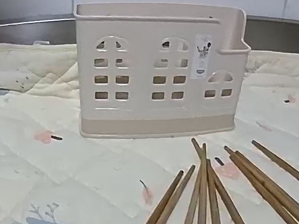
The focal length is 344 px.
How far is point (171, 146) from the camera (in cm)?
38.5
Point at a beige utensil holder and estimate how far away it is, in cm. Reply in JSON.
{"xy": [160, 71], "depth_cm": 35.1}
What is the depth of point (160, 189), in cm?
32.8
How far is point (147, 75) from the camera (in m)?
0.354
